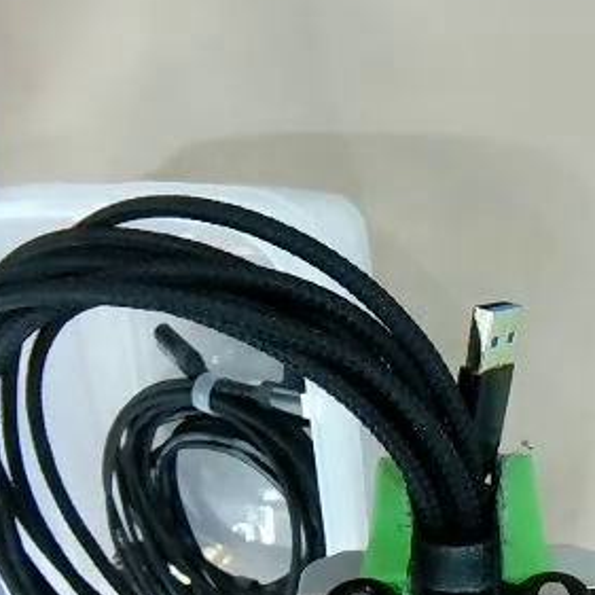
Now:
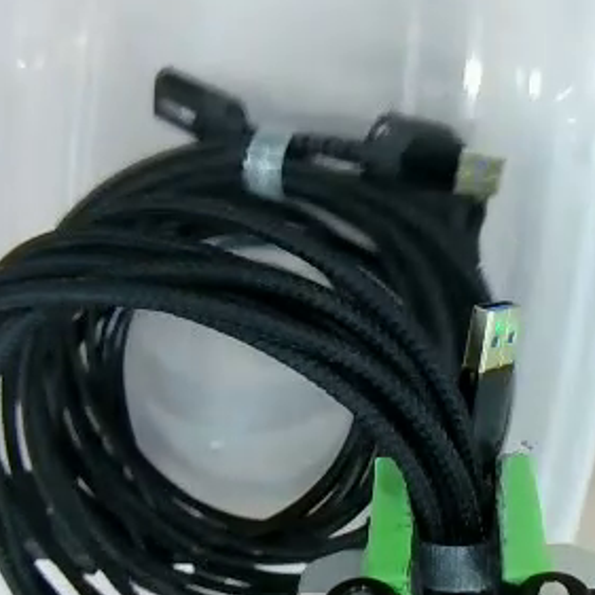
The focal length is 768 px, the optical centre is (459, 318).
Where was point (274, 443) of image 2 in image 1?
[281, 533]
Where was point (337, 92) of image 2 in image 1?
hidden
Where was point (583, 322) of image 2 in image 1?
[333, 522]
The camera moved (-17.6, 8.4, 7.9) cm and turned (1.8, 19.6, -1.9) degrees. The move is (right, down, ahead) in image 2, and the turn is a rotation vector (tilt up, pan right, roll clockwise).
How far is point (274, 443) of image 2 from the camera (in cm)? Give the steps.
Match in image 1: (281, 533)
Lens distortion: too large to triangulate
Depth ~ 28.9 cm
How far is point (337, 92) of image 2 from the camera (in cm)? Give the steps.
Match in image 1: hidden, so can't triangulate
Depth ~ 25.4 cm
